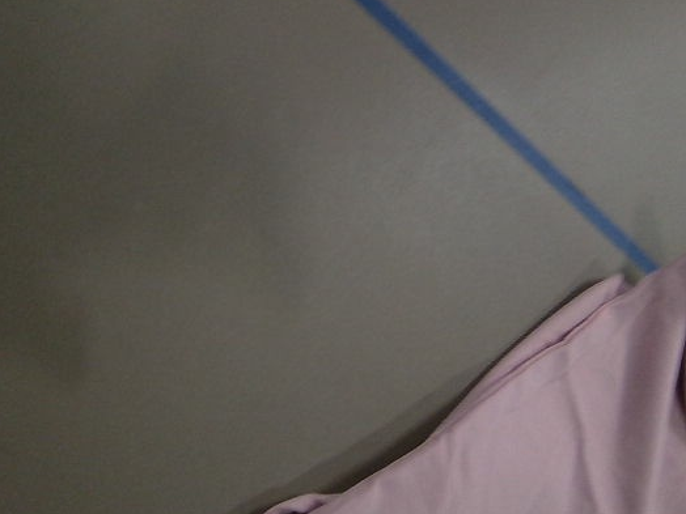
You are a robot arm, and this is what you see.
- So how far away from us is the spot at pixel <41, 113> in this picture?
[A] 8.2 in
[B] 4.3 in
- A
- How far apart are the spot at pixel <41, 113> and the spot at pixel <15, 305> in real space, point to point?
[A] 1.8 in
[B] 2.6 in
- B
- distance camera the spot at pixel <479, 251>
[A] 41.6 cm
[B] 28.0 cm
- B
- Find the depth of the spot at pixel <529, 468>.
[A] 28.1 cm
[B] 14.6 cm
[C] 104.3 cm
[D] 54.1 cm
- A
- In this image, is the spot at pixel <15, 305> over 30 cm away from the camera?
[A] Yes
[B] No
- B
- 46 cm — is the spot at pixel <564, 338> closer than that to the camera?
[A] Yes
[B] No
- A
